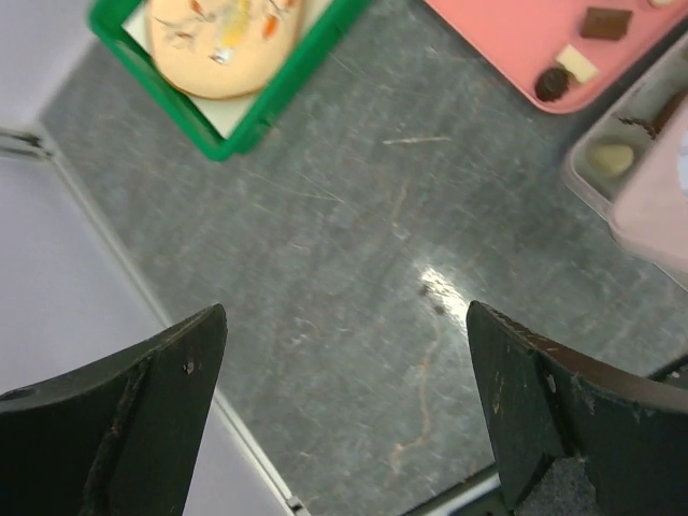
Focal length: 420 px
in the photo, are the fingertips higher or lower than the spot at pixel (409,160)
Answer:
In the photo, the fingertips appear lower than the spot at pixel (409,160).
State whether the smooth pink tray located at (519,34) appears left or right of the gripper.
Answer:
right
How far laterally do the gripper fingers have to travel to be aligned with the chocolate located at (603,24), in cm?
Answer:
Just about 22 centimetres right.
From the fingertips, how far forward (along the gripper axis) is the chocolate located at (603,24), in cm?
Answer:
Something like 30 centimetres.
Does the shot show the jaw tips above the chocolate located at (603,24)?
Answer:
No.
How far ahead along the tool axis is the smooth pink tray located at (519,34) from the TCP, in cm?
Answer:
Close to 33 centimetres.
